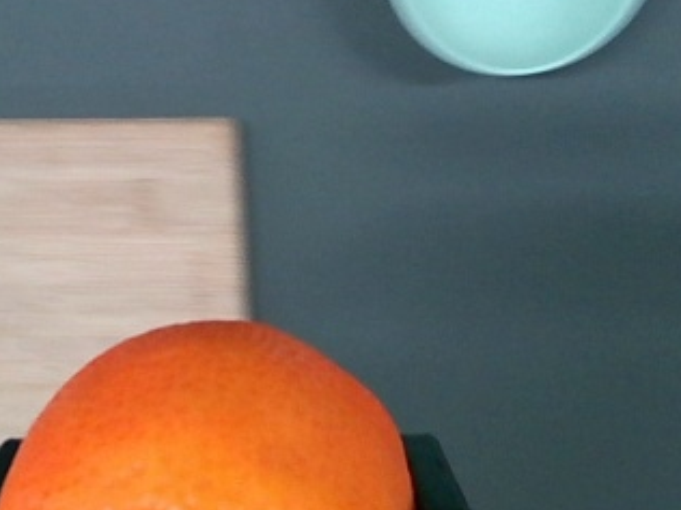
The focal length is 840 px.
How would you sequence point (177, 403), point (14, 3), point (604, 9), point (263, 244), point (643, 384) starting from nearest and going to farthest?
point (177, 403) → point (604, 9) → point (14, 3) → point (263, 244) → point (643, 384)

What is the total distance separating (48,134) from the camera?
50.2 centimetres

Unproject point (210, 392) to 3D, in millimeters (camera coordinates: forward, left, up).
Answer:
(123, 19, -20)

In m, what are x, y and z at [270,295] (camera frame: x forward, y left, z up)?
(0.555, 0.047, -0.027)

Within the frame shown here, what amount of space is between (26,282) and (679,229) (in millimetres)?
419

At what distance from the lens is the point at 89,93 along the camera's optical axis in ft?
1.646

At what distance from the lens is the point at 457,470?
60.6cm

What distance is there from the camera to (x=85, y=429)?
119 mm

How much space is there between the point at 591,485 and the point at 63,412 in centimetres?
54.7

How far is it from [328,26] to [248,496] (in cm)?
40.9

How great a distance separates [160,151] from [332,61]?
0.389 ft

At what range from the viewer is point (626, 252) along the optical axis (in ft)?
1.770

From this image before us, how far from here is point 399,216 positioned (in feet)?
1.743

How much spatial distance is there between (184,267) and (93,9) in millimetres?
171

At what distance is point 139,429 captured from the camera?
11.7cm

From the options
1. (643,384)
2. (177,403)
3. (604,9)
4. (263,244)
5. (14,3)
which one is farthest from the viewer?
(643,384)

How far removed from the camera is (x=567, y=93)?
500mm

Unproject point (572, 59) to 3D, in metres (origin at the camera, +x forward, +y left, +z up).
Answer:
(0.437, -0.120, 0.102)

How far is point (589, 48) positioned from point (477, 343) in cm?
21.5

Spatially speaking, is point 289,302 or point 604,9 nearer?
point 604,9

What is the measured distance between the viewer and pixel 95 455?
0.376 ft

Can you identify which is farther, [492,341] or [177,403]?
[492,341]
